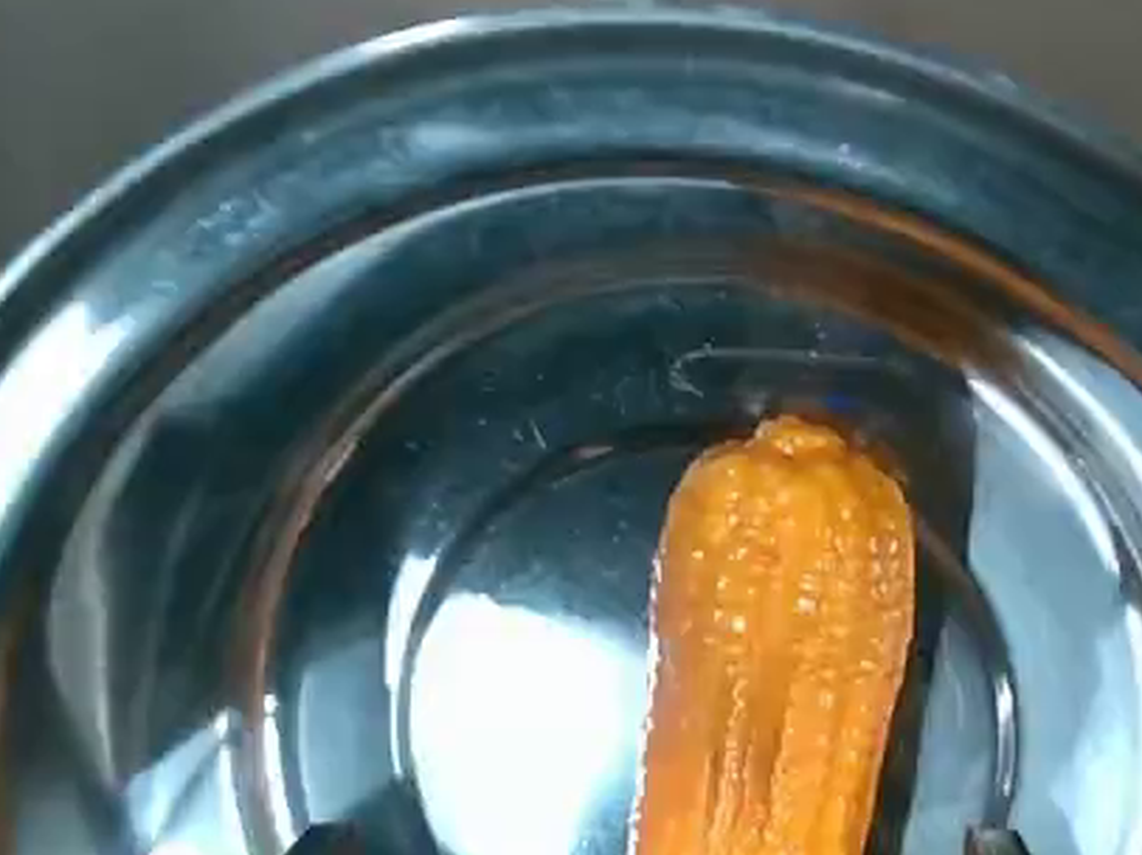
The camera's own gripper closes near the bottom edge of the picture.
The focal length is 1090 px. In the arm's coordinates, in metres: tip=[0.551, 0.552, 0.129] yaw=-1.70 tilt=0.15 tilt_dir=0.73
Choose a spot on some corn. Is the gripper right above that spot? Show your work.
Corn: pixel (766, 712)
Where the gripper would land: (701, 778)
Gap right in the picture ≈ 0.011 m
Gap up in the picture ≈ 0.011 m
Picture right, in the arm's axes = (cos(yaw), sin(yaw)) = (cos(-1.70), sin(-1.70)) = (-0.129, -0.992)
Picture up, in the arm's axes = (-sin(yaw), cos(yaw)) = (0.992, -0.129)
Move = gap right * picture right + gap up * picture up = 0.011 * (-0.129, -0.992) + 0.011 * (0.992, -0.129) = (0.009, -0.012) m
Goal = tip + move = (0.551, 0.552) + (0.009, -0.012) = (0.560, 0.540) m
Length of the move = sqrt(0.009^2 + (-0.012)^2) = 0.015 m
Lined up (within 0.02 m)? 0.015 < 0.02, so yes
